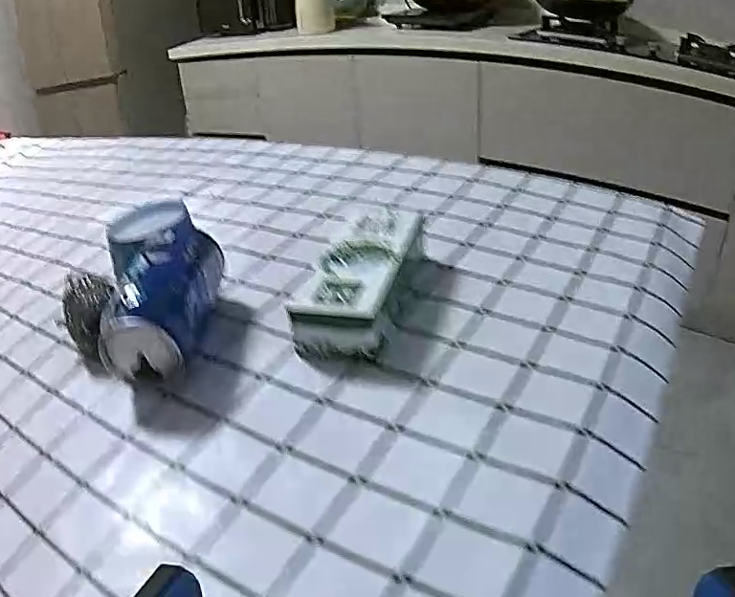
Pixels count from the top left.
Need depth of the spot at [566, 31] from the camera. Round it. approximately 158cm
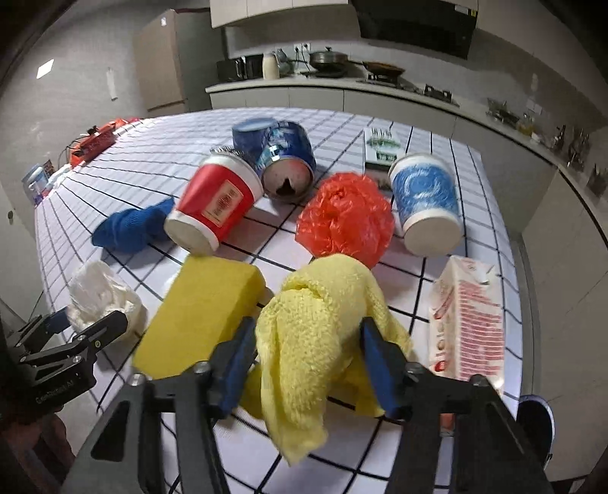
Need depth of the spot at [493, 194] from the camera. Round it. approximately 28cm
